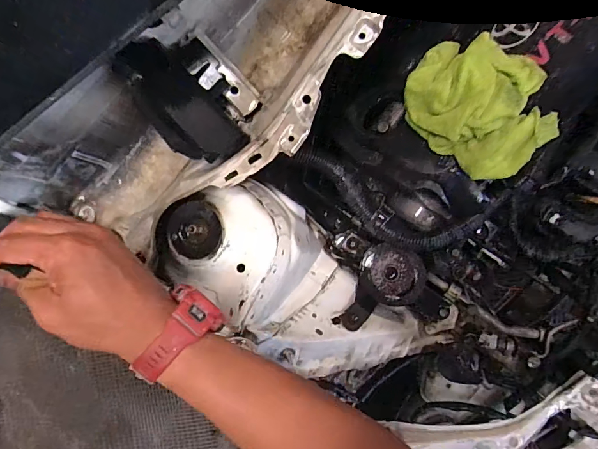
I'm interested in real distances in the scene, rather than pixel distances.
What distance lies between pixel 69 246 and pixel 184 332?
0.103m

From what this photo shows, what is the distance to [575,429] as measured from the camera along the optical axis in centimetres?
67.8

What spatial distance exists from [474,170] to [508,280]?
0.667 metres

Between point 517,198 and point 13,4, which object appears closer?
point 13,4

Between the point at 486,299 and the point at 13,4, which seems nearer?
the point at 13,4

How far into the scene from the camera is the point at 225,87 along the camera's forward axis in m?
0.462

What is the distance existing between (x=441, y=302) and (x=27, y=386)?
1646 mm

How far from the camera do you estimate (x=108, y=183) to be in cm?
54.4

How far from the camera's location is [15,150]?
43.3cm

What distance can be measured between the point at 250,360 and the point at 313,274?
0.293 meters

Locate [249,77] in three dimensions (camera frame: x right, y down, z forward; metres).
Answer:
(-0.062, -0.186, 0.499)

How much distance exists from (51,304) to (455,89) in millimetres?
421

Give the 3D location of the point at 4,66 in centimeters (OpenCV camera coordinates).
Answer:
(-25.7, -13.8, 35.4)

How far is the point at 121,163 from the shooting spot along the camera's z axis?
0.536m

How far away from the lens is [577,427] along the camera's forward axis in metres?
0.674

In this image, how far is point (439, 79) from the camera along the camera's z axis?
0.425 metres

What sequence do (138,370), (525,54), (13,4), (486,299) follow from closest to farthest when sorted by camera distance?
(138,370) → (13,4) → (525,54) → (486,299)

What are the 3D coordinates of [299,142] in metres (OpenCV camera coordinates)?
(0.001, -0.090, 0.432)

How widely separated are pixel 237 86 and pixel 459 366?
447 millimetres

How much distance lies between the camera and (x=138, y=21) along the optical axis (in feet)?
1.182

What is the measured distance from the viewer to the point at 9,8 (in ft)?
1.107

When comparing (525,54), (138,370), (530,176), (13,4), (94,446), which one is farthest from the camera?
(94,446)

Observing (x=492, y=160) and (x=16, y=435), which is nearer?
(x=492, y=160)
